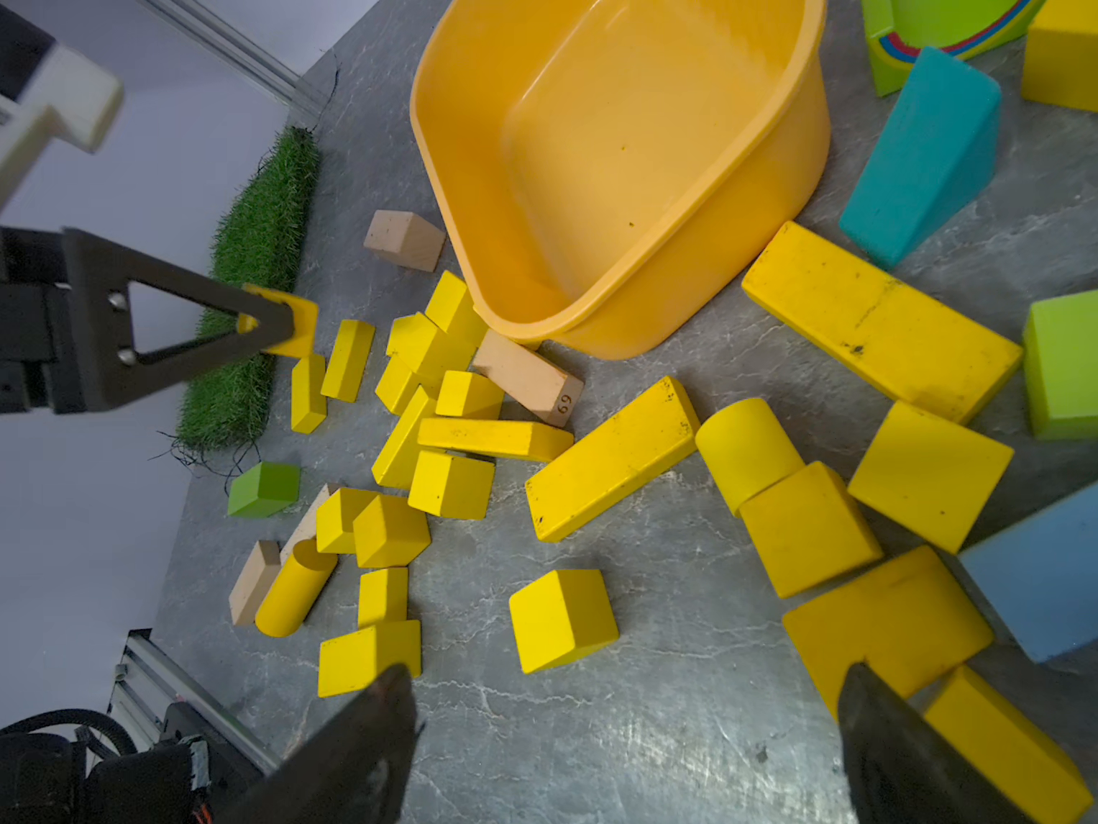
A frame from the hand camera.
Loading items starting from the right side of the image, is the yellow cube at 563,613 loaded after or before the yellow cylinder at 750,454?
After
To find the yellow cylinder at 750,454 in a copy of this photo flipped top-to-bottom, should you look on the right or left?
Right
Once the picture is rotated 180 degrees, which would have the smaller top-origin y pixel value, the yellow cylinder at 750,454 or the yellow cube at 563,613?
The yellow cube
